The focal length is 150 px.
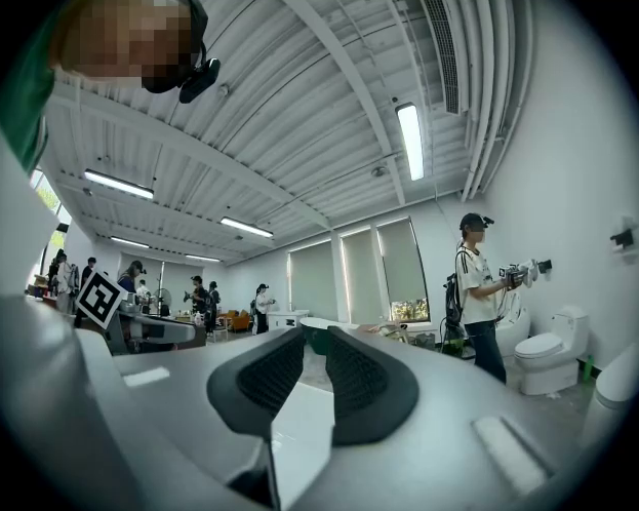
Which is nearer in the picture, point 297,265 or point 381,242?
point 381,242

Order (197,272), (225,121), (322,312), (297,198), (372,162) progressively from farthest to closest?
(197,272), (322,312), (297,198), (372,162), (225,121)

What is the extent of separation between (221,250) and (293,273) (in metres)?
2.53

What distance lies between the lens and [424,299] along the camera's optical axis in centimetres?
262.2

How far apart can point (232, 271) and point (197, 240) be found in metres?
1.65

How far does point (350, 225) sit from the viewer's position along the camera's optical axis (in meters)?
3.66

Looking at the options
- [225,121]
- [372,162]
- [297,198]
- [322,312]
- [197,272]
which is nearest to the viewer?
[225,121]

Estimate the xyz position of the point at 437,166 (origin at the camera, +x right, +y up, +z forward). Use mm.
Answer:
(1980, 1458, 2016)

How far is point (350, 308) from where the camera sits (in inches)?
131.21

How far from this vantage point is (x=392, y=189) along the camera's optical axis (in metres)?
2.67

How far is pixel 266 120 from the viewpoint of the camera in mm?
1276

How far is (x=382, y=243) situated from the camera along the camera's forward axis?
325.2 cm

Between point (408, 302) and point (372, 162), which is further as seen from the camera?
point (408, 302)

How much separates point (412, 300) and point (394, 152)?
8.486 ft

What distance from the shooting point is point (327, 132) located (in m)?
1.52

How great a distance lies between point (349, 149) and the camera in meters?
1.78

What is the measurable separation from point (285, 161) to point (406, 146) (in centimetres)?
152.8

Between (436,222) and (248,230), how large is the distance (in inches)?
148.42

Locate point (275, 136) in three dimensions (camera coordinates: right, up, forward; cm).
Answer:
(-50.6, 138.7, 149.9)

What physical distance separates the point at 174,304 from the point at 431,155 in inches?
275.69

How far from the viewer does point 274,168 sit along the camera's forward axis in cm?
198.7

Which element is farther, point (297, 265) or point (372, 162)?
point (297, 265)

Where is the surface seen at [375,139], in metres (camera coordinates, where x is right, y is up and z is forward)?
(0.726, 1.463, 1.620)
